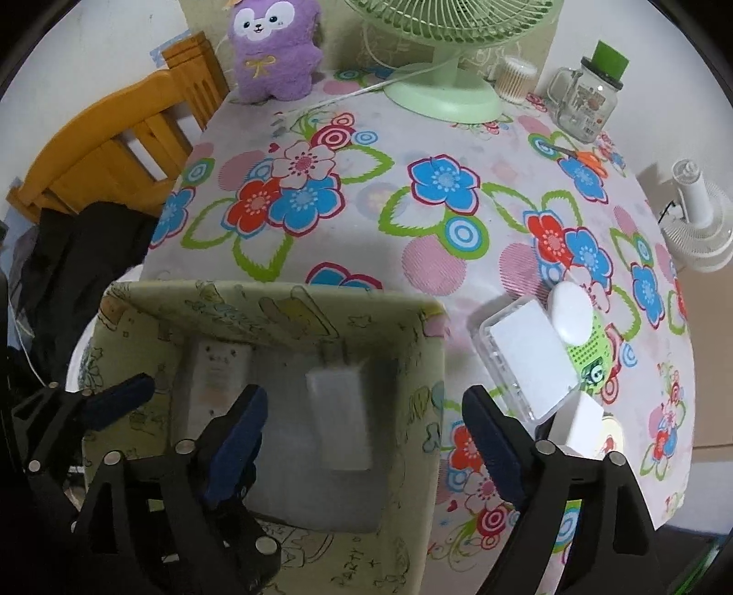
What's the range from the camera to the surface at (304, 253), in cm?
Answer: 23.2 cm.
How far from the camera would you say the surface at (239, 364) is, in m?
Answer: 0.179 m.
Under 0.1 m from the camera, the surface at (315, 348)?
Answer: No.
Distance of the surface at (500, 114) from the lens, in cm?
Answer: 29.5 cm.
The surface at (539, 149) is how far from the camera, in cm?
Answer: 27.5 cm.
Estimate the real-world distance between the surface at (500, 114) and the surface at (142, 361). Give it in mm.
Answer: 496 mm.
